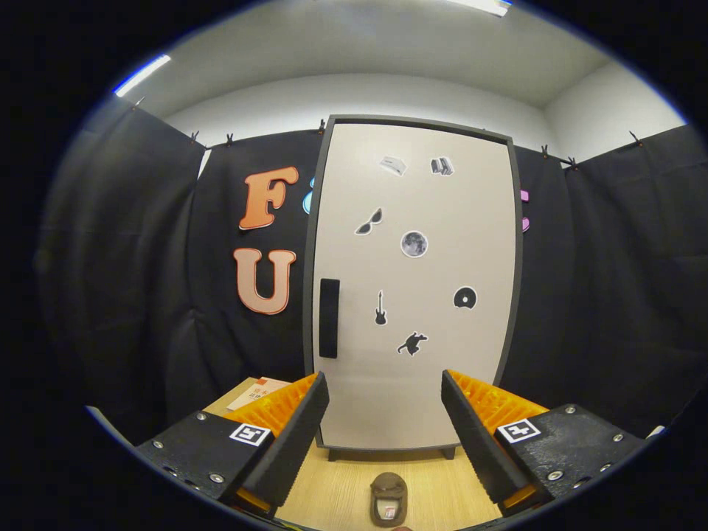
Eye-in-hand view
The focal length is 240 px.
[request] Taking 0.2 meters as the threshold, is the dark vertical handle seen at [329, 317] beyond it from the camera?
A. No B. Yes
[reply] B. Yes
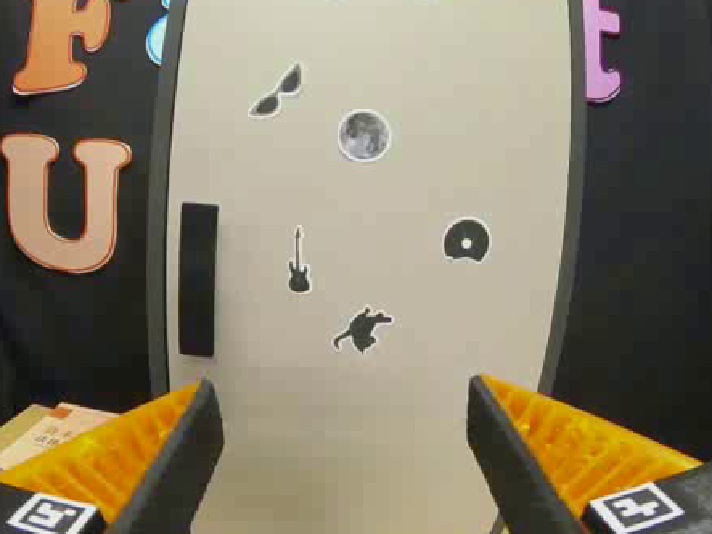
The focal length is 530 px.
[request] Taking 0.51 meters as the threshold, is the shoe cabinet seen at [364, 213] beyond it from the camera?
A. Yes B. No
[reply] B. No
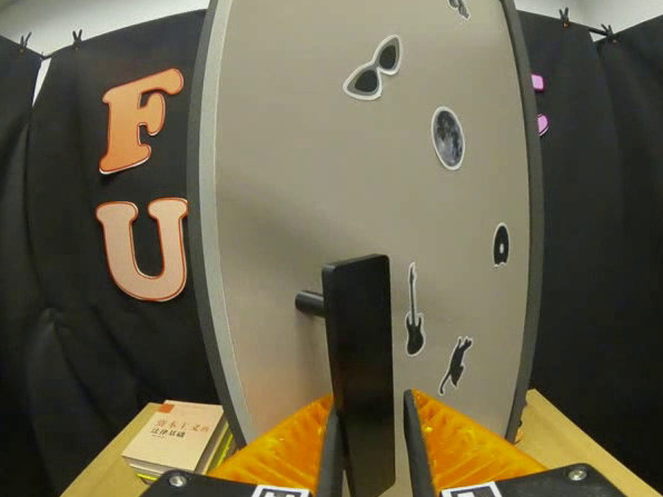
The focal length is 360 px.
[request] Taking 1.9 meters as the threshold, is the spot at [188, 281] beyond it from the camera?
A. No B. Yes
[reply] A. No
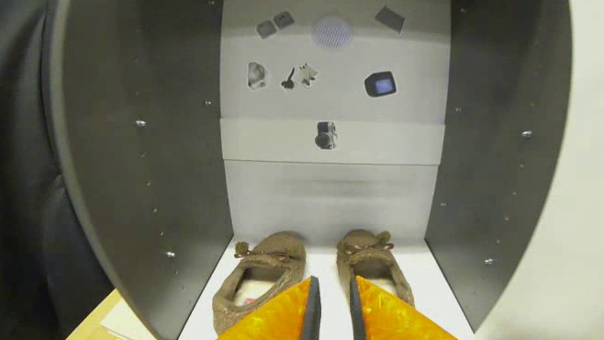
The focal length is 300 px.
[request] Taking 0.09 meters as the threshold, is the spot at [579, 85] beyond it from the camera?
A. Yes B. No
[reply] A. Yes
